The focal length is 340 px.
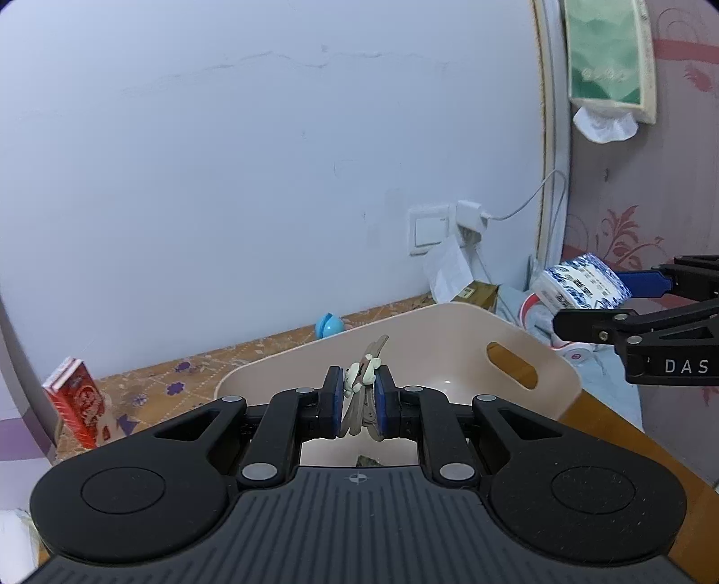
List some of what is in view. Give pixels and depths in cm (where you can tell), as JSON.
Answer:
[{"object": "brown hair clip", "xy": [362, 391], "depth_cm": 13.5}, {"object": "red carton", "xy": [79, 400]}, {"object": "tissue pack", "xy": [580, 288], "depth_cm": 16.4}, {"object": "blue ball", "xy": [328, 326]}, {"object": "beige plastic bin", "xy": [450, 324], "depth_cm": 38.8}]

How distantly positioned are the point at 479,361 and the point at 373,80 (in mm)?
453

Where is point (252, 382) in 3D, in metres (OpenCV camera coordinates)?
(-0.102, 0.086, 0.302)

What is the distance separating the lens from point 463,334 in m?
0.387

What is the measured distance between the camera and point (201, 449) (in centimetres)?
6.4

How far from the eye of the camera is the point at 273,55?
393 mm

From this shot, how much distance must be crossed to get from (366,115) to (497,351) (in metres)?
0.405

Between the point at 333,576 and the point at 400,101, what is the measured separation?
1.944 ft

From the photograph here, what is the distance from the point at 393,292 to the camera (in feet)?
2.103

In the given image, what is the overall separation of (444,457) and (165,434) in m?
0.070

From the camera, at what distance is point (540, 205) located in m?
0.720

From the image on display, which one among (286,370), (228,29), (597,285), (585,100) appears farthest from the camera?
(585,100)

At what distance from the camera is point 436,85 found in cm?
50.7

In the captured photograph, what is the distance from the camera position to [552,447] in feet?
0.199

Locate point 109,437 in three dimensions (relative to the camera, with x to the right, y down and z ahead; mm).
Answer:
(-309, 180, 300)

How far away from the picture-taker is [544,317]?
0.614 meters

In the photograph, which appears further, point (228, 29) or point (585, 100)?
point (585, 100)

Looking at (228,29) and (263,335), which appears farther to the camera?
(263,335)
